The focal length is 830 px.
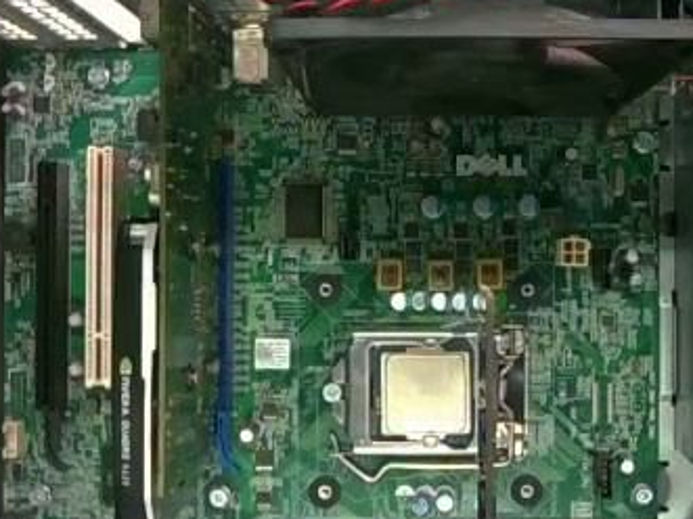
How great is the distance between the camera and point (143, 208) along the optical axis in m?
0.317

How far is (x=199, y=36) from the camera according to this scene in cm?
27.4

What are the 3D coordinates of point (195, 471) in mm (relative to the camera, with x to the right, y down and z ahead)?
(-51, 72, 289)

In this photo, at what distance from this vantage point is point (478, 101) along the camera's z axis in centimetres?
24.2

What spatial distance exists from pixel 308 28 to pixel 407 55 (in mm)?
31

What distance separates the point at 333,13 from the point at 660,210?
18.3 cm

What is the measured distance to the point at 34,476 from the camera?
0.320m

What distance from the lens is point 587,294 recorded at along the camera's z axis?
0.304 metres

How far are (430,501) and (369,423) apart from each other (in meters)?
0.038

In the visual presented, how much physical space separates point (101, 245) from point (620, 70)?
0.634 feet

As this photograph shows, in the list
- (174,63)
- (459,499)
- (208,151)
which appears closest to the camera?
(174,63)

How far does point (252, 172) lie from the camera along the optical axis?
0.315 m

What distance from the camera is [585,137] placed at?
0.304m

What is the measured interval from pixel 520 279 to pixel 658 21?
0.507ft

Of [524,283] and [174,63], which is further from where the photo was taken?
[524,283]

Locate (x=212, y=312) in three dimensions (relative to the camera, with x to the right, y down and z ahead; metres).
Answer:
(-0.045, 0.018, 0.292)

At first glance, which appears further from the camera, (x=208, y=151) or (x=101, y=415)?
(x=101, y=415)

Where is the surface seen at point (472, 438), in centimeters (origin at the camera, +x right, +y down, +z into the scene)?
(4.6, 6.6, 30.1)

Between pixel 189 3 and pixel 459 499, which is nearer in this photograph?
pixel 189 3

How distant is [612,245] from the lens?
0.304 meters

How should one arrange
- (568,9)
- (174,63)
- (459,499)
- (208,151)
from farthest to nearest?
1. (459,499)
2. (208,151)
3. (174,63)
4. (568,9)

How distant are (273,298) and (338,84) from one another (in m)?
0.114

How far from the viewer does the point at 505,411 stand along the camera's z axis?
0.993 feet
